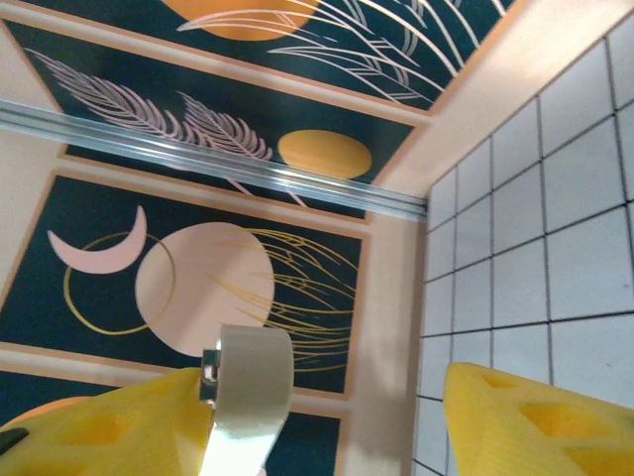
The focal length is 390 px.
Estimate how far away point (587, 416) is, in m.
0.065
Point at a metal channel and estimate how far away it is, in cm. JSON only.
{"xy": [91, 134], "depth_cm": 75.8}
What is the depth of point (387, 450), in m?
0.710
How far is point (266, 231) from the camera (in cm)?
79.2
